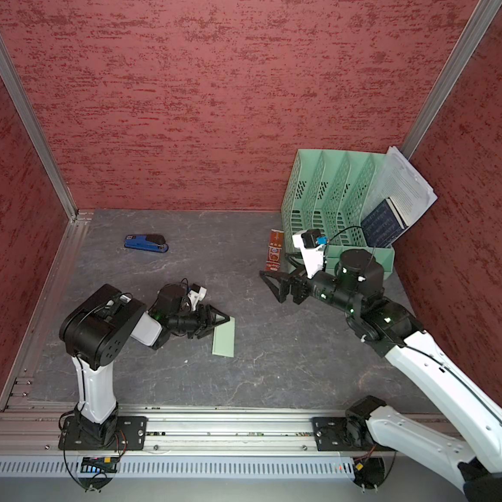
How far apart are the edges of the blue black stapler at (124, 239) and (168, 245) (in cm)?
15.4
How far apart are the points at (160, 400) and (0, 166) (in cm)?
75.8
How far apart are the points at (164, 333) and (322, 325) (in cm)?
48.7
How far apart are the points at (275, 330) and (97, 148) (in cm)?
82.0
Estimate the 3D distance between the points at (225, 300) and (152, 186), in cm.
51.3
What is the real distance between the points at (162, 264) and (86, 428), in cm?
53.1
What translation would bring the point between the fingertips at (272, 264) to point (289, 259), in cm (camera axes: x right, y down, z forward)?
4.3, -1.1, 2.1
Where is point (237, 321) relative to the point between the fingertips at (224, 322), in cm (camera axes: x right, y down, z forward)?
3.9, 0.7, 3.1
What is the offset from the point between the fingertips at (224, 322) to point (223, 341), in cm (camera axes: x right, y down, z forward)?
-0.5, 4.9, -2.4
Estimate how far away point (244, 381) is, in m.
0.83
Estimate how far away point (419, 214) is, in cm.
92.4
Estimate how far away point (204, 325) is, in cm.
82.5
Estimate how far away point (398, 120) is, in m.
0.98
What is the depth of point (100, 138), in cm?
101.8
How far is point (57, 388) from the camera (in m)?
0.82
